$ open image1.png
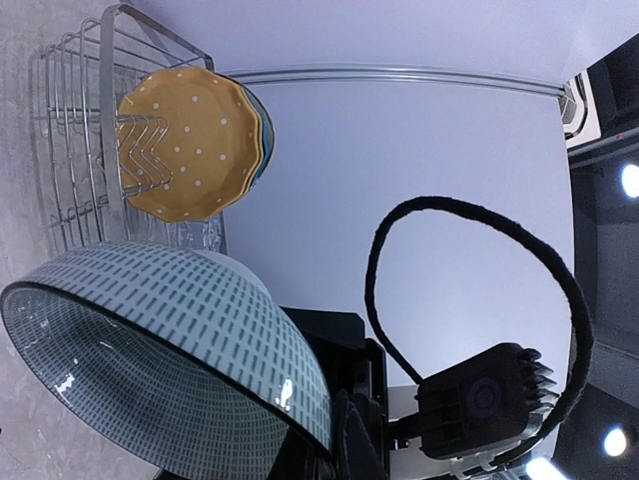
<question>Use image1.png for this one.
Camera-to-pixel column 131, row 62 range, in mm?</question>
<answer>425 mm</answer>
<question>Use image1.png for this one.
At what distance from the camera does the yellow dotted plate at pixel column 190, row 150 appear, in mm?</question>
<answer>407 mm</answer>
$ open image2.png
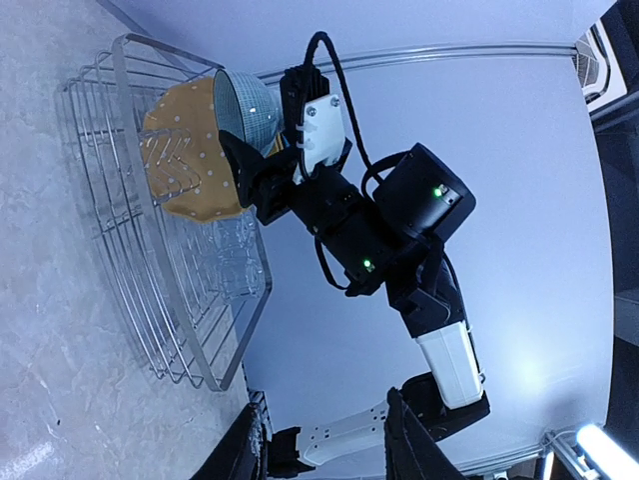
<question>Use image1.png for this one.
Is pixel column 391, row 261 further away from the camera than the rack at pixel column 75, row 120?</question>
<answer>yes</answer>
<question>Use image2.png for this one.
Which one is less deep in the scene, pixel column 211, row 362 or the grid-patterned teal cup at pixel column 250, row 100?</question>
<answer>the grid-patterned teal cup at pixel column 250, row 100</answer>
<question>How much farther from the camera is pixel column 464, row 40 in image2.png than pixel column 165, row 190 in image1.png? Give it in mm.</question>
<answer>267 mm</answer>
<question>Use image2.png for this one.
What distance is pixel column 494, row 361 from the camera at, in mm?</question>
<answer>733 mm</answer>
